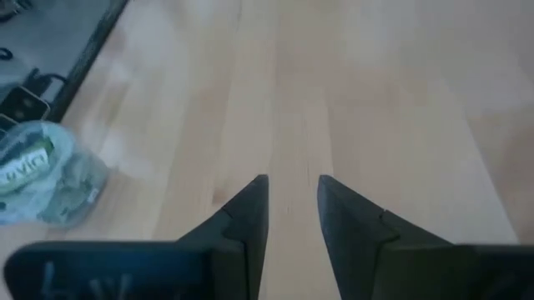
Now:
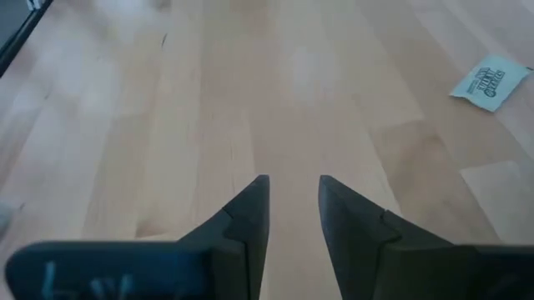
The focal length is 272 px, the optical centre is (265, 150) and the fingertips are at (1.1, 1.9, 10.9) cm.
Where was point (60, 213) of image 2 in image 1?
[147, 174]
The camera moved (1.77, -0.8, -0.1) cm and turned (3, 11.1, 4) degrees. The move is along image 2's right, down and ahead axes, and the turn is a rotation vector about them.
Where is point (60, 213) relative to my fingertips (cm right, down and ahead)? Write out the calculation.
Same point in image 1: (147, 174)
Lens distortion: small, but the parallax is too slight for a reliable depth
Estimated depth ≈ 21.7 cm
Right of the camera ≈ -16.6 cm
Down from the camera ≈ 5.1 cm
From the fingertips = (right, down, depth) - fingertips = (-16.6, 5.1, 21.7) - (1.1, 1.9, 10.9) = (-17.7, 3.2, 10.8) cm
Between the fingers? no
